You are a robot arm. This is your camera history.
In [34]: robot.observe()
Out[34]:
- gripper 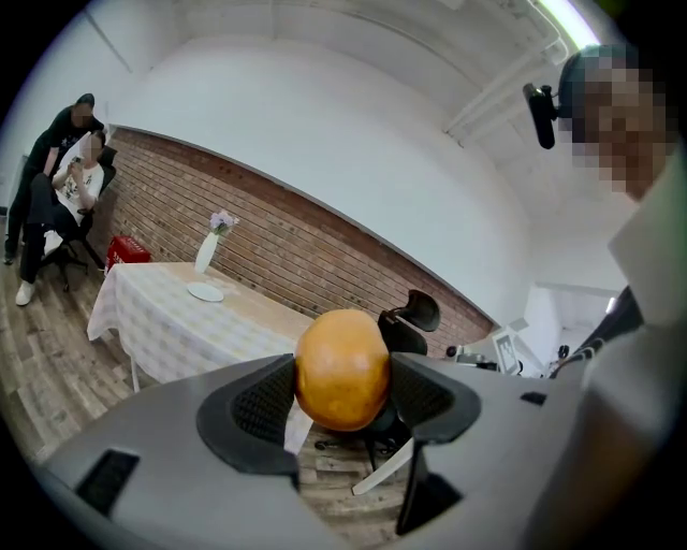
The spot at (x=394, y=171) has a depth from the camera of 1041 mm.
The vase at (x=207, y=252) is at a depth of 681 mm.
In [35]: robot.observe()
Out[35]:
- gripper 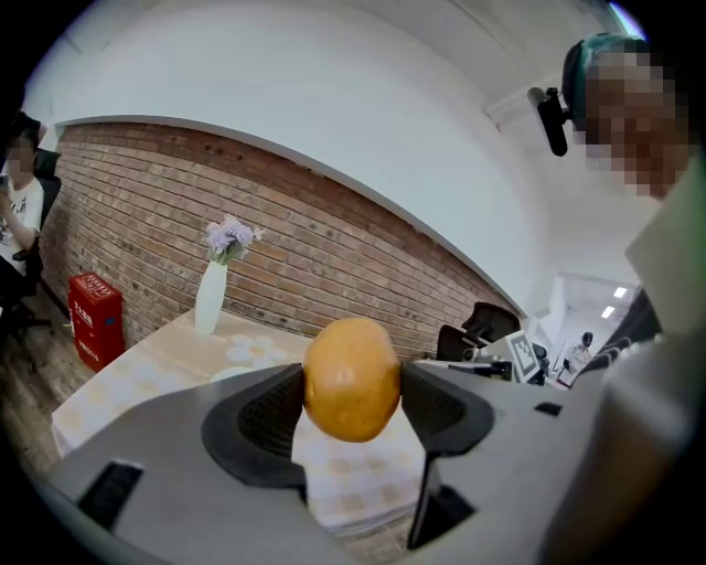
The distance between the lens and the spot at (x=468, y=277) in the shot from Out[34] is 1256 mm.
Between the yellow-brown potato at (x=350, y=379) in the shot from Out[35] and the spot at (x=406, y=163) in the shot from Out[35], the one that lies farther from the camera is the spot at (x=406, y=163) in the shot from Out[35].
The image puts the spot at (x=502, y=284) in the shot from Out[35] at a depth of 1104 mm.
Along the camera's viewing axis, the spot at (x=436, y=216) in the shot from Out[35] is 777 mm out.
